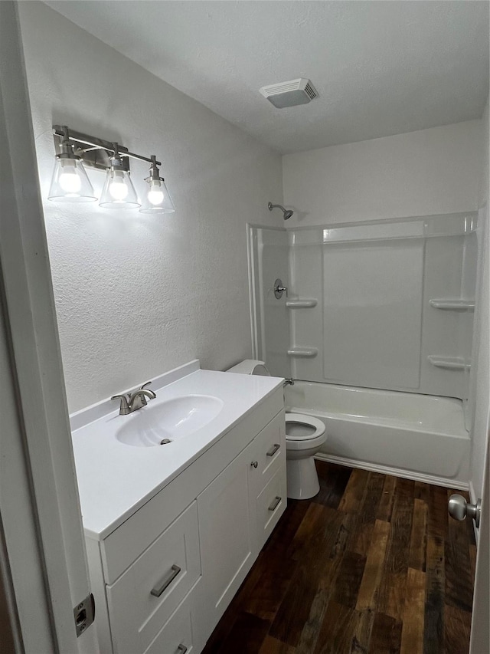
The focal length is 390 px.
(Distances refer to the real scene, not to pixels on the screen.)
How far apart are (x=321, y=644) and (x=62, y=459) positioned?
1.48 meters

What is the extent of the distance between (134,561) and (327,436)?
1772 mm

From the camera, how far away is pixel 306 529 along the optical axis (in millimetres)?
2064

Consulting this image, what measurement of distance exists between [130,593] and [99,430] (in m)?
0.60

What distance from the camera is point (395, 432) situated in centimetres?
251

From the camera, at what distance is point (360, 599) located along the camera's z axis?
5.36ft

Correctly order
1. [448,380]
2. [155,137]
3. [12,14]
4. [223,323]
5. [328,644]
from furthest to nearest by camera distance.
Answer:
[448,380] > [223,323] > [155,137] > [328,644] > [12,14]

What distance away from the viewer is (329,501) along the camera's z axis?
7.54 ft

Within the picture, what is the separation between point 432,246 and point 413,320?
0.57 m

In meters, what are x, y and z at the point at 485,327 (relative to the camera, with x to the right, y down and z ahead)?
(1.10, 0.00, 1.77)

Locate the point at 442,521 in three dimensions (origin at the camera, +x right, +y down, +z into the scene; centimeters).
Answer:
(106, 105, 209)

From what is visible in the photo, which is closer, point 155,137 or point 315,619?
point 315,619

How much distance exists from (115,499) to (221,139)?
2.07m

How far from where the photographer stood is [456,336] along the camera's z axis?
2.87m

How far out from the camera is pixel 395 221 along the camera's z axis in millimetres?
2918

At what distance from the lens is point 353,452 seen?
267 centimetres

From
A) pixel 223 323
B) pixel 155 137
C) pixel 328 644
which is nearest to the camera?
pixel 328 644

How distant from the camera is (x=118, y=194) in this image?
150 centimetres

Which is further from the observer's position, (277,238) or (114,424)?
(277,238)

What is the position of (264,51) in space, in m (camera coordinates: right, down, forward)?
(0.08, -1.16, 1.63)

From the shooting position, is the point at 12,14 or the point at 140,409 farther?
the point at 140,409

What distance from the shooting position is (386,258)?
3.04 meters

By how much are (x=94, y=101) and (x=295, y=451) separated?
1994 mm
